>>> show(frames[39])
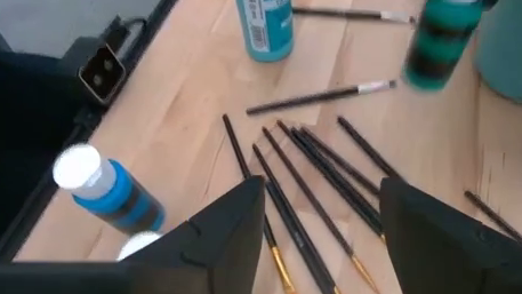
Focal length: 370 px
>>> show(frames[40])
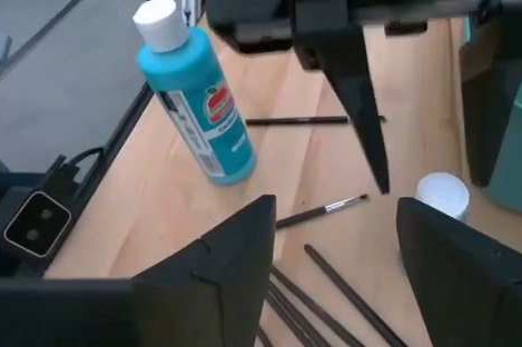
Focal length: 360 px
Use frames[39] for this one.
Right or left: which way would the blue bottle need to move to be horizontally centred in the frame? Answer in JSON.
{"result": "right"}
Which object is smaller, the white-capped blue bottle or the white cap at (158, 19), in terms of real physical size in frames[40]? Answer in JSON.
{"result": "white cap"}
